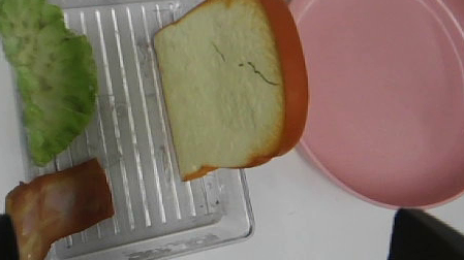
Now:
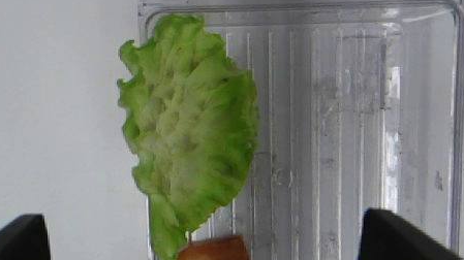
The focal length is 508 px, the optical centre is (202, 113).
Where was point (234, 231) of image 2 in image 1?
[89, 155]
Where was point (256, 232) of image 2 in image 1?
[107, 154]
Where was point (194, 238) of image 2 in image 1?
[60, 167]
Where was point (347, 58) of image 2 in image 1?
[151, 24]
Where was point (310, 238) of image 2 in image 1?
[147, 153]
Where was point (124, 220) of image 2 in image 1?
[0, 160]
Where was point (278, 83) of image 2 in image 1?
[107, 44]
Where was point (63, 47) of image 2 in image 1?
out of view
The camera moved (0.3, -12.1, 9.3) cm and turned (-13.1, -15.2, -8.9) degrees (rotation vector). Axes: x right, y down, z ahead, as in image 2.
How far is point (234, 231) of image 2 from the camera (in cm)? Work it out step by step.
In image 1: (89, 155)
Lens distortion: small
With the camera's turn undone = (89, 155) rotated by (13.1, 15.2, 8.9) degrees = (229, 31)
Shift in y = 31 − 231 = -200 px
Pixels from centre = 31 − 113 = -82 px
Depth = (focal length × move down − pixels from centre × move ahead) ÷ shift = (508 × (-12.1) − (-82) × 9.3) ÷ (-200) = (-6146.8 − (-762.6)) ÷ (-200) = -5384.2 ÷ (-200) = 26.9 cm
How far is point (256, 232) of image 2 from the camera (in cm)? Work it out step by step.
In image 1: (107, 154)
Lens distortion: small
With the camera's turn undone = (107, 154) rotated by (13.1, 15.2, 8.9) degrees = (247, 33)
Shift in y = 33 − 232 = -199 px
Pixels from centre = 33 − 113 = -80 px
Depth = (focal length × move down − pixels from centre × move ahead) ÷ shift = (508 × (-12.1) − (-80) × 9.3) ÷ (-199) = (-6146.8 − (-744)) ÷ (-199) = -5402.8 ÷ (-199) = 27.1 cm
